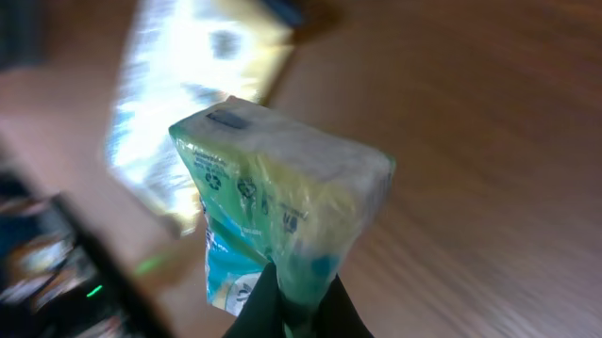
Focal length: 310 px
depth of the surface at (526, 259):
16.1 centimetres
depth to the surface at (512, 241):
16.2 centimetres
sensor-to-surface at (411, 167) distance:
18.2 centimetres
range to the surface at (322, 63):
19.7 centimetres
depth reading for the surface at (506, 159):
15.5 centimetres
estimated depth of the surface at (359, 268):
21.8 centimetres
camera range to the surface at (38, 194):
56.5 centimetres
